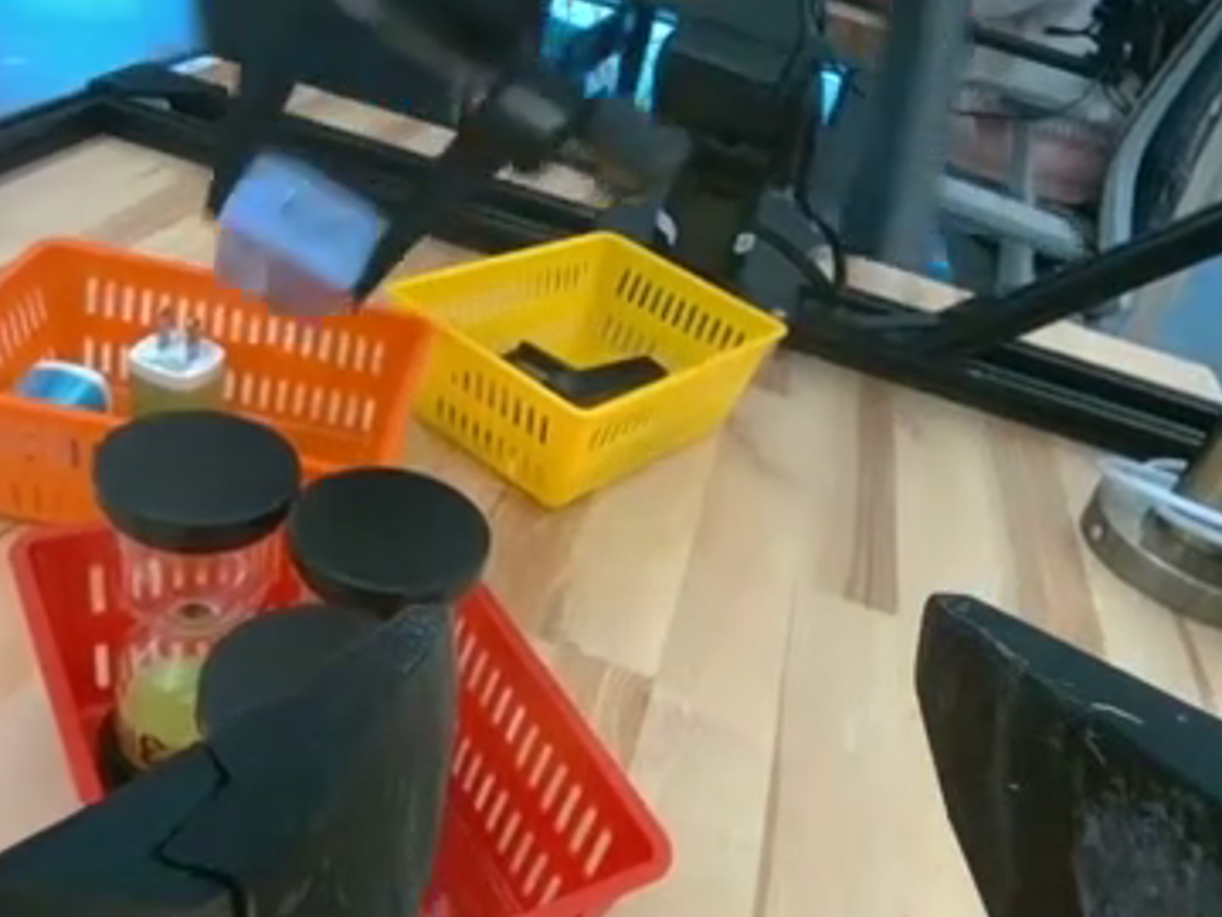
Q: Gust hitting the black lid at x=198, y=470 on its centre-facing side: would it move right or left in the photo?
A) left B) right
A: A
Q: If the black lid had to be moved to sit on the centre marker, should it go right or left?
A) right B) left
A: A
